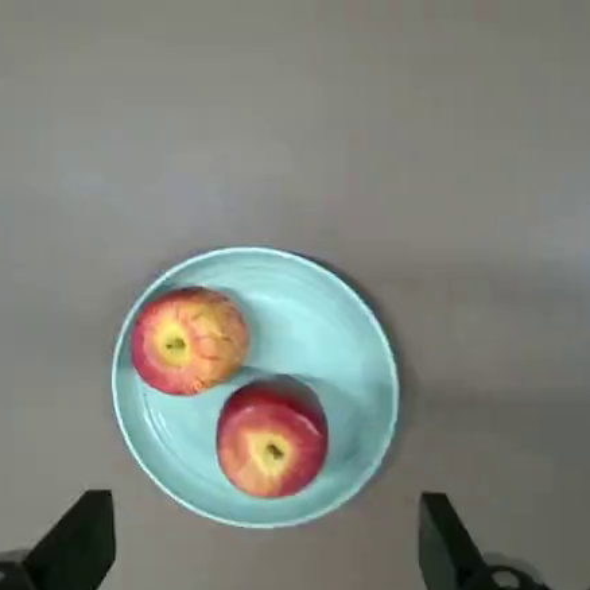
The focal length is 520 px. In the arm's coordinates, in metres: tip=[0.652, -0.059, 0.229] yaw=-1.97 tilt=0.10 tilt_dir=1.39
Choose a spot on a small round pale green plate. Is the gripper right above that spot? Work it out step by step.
Small round pale green plate: pixel (314, 330)
Going straight down, the gripper lands at: (321, 357)
Offset right in the picture ≈ -0.005 m
Offset up in the picture ≈ 0.019 m
Picture right, in the arm's axes = (cos(yaw), sin(yaw)) = (cos(-1.97), sin(-1.97)) = (-0.389, -0.921)
Picture up, in the arm's axes = (-sin(yaw), cos(yaw)) = (0.921, -0.389)
Move = offset right × picture right + offset up × picture up = -0.005 × (-0.389, -0.921) + 0.019 × (0.921, -0.389) = (0.019, -0.003) m
Goal = tip + move = (0.652, -0.059) + (0.019, -0.003) = (0.671, -0.062) m
Length of the move = √(0.019² + (-0.003)²) = 0.019 m
Lined up (within 0.02 m)? 0.019 < 0.02, so yes
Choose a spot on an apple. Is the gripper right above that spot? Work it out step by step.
Apple: pixel (191, 337)
Going straight down, the gripper lands at: (321, 357)
Offset right in the picture ≈ -0.077 m
Offset up in the picture ≈ 0.022 m
Picture right, in the arm's axes = (cos(yaw), sin(yaw)) = (cos(-1.97), sin(-1.97)) = (-0.389, -0.921)
Picture up, in the arm's axes = (-sin(yaw), cos(yaw)) = (0.921, -0.389)
Move = offset right × picture right + offset up × picture up = -0.077 × (-0.389, -0.921) + 0.022 × (0.921, -0.389) = (0.050, 0.062) m
Goal = tip + move = (0.652, -0.059) + (0.050, 0.062) = (0.702, 0.003) m
Length of the move = √(0.050² + 0.062²) = 0.080 m
Lined up (within 0.02 m)? 0.080 ≥ 0.02, so no
